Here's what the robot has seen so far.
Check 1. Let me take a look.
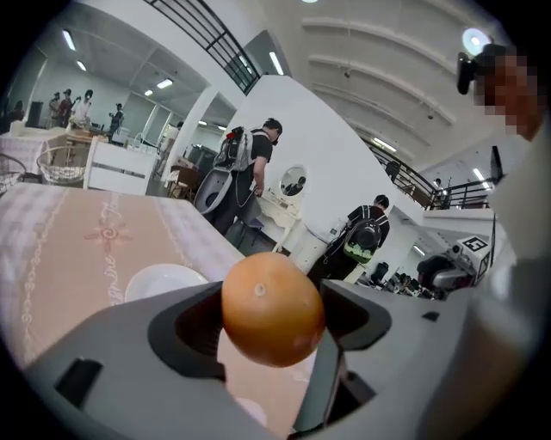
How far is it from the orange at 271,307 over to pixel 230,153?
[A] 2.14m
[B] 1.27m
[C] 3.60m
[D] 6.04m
B
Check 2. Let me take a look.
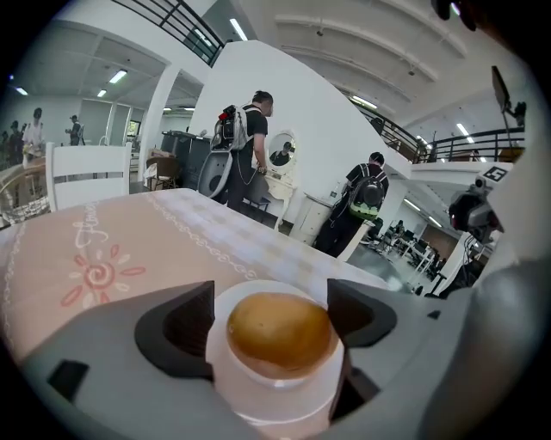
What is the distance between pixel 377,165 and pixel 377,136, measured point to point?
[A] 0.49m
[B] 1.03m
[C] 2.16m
B
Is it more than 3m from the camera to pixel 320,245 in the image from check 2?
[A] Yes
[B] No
B
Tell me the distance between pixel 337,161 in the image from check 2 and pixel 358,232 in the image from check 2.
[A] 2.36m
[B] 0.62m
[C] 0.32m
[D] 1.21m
D
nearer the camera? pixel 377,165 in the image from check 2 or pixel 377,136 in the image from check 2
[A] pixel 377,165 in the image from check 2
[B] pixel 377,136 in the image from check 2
A
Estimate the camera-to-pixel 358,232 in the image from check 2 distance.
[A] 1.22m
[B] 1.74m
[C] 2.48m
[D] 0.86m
B
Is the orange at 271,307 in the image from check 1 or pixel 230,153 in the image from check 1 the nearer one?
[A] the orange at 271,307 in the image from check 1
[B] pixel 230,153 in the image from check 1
A
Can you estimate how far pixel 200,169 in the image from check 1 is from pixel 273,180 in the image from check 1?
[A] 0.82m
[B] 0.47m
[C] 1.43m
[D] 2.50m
C
